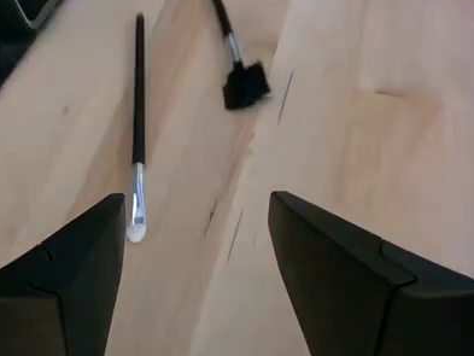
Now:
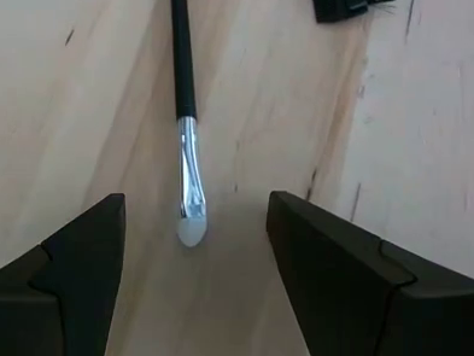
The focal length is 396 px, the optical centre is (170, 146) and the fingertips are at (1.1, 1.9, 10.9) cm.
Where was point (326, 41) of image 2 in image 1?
[230, 121]
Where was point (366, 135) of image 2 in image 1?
[249, 179]
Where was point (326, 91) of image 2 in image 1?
[228, 151]
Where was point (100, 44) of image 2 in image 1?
[85, 118]
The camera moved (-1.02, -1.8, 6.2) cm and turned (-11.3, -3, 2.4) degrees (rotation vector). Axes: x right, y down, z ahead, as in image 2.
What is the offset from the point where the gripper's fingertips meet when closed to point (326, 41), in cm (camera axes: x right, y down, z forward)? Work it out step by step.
Same point in image 1: (230, 121)
Lens distortion: small
Without the rotation = (230, 121) rotated by (11.3, 3, -2.4) degrees = (251, 37)
Parallax in x = 251 - 326 = -75 px
Pixels from centre = 251 - 170 = 81 px
Depth = (focal length · move right - pixels from centre · move ahead) / parallax = (396 · (-1.02) - 81 · 6.2) / (-75) = (-403.92 - 502.2) / (-75) = -906.12 / (-75) = 12.1 cm
Right of the camera = (x - centre x) · depth / focal length = (326 - 170) · 12.1 / 396 = 4.8 cm
Down from the camera = (y - centre y) · depth / focal length = (41 - 146) · 12.1 / 396 = -3.2 cm
Offset = (right, down, depth) - fingertips = (4.8, -3.2, 12.1) - (1.1, 1.9, 10.9) = (3.7, -5.1, 1.2) cm
Between the fingers? no
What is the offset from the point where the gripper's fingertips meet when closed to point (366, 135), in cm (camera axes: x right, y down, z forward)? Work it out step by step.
Same point in image 1: (249, 179)
Lens distortion: small
Without the rotation = (249, 179) rotated by (11.3, 3, -2.4) degrees = (271, 97)
Parallax in x = 271 - 366 = -95 px
Pixels from centre = 271 - 170 = 101 px
Depth = (focal length · move right - pixels from centre · move ahead) / parallax = (396 · (-1.02) - 101 · 6.2) / (-95) = (-403.92 - 626.2) / (-95) = -1030.12 / (-95) = 10.8 cm
Right of the camera = (x - centre x) · depth / focal length = (366 - 170) · 10.8 / 396 = 5.3 cm
Down from the camera = (y - centre y) · depth / focal length = (135 - 146) · 10.8 / 396 = -0.3 cm
Offset = (right, down, depth) - fingertips = (5.3, -0.3, 10.8) - (1.1, 1.9, 10.9) = (4.2, -2.2, -0.1) cm
Between the fingers? no
